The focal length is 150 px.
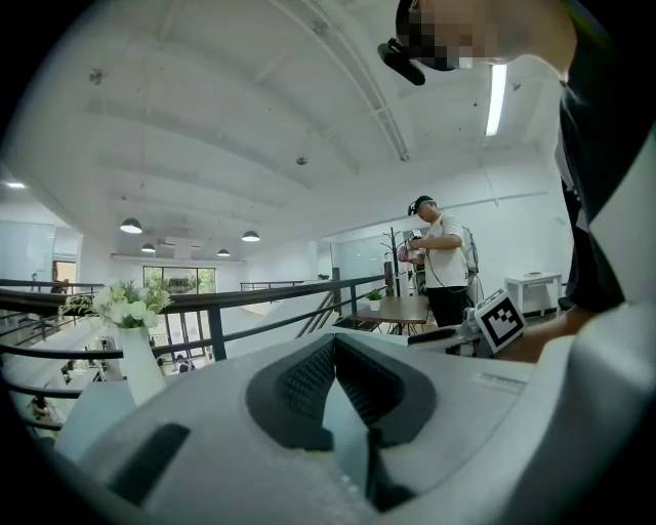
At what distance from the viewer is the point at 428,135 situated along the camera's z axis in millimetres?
2169

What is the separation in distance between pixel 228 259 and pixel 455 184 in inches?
294.79

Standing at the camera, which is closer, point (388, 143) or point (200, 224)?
point (388, 143)

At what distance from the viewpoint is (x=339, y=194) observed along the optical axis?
150.02 inches

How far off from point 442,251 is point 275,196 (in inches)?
180.19

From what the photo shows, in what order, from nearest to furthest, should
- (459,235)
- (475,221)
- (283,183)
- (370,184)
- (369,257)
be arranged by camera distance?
(459,235)
(475,221)
(370,184)
(283,183)
(369,257)

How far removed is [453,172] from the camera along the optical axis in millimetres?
2293

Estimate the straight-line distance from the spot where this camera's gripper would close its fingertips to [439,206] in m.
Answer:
3.288

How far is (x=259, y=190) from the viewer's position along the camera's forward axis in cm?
394.8

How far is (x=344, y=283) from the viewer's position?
1.607m

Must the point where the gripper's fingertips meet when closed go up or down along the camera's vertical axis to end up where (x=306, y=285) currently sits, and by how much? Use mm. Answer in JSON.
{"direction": "down", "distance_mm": 154}

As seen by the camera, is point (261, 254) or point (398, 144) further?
point (261, 254)

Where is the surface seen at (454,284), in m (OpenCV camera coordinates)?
(1.020, 0.219, 1.093)

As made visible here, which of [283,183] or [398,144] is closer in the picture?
[398,144]

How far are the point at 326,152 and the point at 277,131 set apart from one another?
3.355 feet

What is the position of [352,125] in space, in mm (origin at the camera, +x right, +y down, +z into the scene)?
(335, -2346, 2216)

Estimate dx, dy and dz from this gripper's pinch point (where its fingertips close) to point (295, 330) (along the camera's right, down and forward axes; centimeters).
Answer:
(-65.9, 120.9, 240.2)

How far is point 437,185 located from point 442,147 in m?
0.903

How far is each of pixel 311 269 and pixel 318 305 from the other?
1.429 meters

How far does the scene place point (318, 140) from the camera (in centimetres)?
250.0

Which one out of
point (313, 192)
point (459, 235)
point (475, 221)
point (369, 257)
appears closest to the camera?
point (459, 235)

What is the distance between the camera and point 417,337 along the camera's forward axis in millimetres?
280

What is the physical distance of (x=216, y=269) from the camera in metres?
5.245

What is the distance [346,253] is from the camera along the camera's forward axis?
5567mm

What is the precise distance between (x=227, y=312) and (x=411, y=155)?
27.133 ft

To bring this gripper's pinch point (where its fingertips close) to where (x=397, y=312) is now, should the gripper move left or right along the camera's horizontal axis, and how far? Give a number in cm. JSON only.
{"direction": "right", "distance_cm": 52.4}

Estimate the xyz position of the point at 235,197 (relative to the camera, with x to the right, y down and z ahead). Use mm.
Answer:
(-2831, -1773, 3868)
